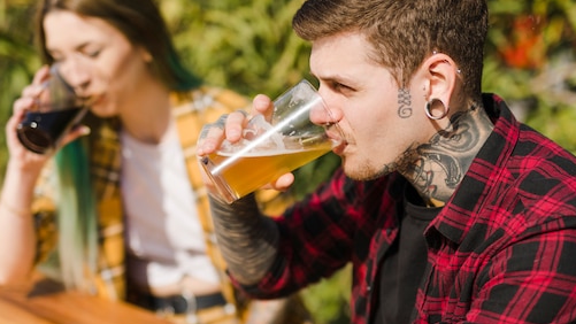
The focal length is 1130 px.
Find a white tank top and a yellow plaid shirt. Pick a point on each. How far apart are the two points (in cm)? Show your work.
White tank top: pixel (162, 211), depth ≈ 171.2 cm
Yellow plaid shirt: pixel (110, 191), depth ≈ 170.6 cm
Difference across the image ≈ 8.4 cm
Depth difference = 171.2 − 170.6 = 0.6 cm
Total distance = √(difference across the image² + depth difference²) = √(8.4² + 0.6²) = 8.4 cm
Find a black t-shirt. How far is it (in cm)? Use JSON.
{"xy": [397, 299], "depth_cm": 128.5}
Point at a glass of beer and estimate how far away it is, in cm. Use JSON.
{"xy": [271, 145], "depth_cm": 117.2}
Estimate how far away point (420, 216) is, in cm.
123.8
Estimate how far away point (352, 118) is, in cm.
116.1
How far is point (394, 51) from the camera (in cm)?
113.4
